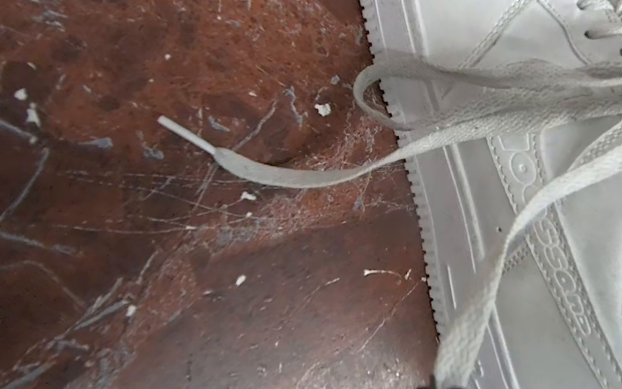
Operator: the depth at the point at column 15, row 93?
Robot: 14.9 cm or so.
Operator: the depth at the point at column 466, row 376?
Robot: 9.8 cm or so.
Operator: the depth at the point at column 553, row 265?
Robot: 14.4 cm or so.
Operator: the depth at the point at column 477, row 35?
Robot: 16.1 cm or so.
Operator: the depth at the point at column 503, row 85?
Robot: 14.8 cm or so.
